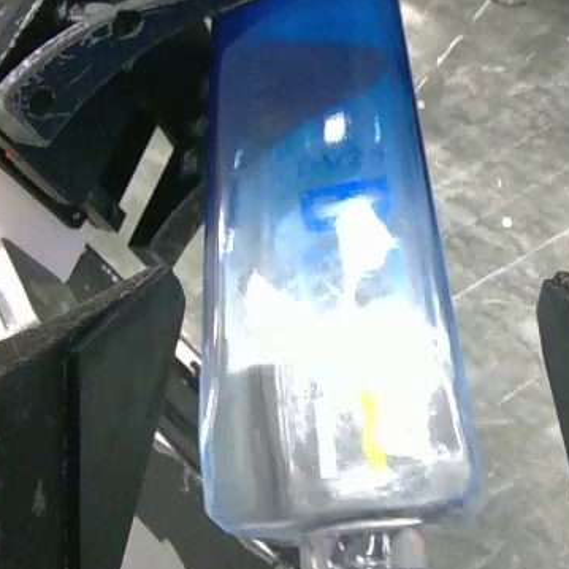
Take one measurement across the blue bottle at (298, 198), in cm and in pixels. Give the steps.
True size ≈ 6.0 cm
Edge pixels: (210, 198), (431, 198)
Apparent size = 431 − 210 = 221 px
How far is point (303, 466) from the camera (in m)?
0.15
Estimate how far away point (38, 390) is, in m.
0.09
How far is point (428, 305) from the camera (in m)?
0.16
